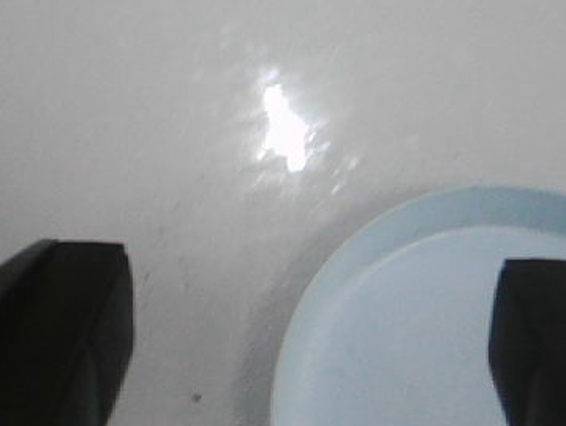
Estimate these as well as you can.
Say how far the point at [105, 258] is from the point at [269, 43]. In mm, please.
=> 275
am i right that the point at [475, 195] is further from camera than the point at [522, 268]
=> Yep
Of the point at [105, 258] and the point at [252, 377], which one is farther from the camera?
=> point at [252, 377]
